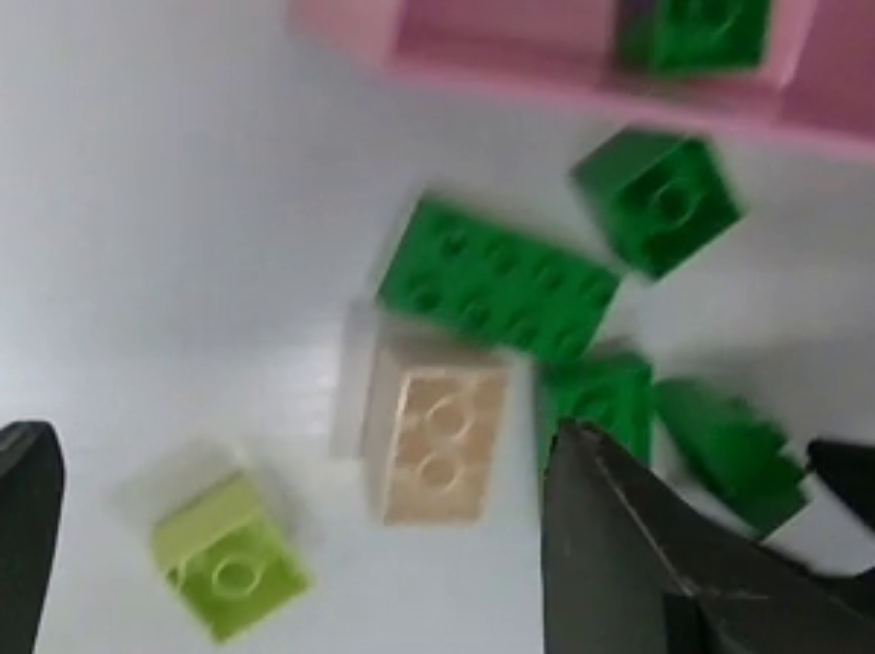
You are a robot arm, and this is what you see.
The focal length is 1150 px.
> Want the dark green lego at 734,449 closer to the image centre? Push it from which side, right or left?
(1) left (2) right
2
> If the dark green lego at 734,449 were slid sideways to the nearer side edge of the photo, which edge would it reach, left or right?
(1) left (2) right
2
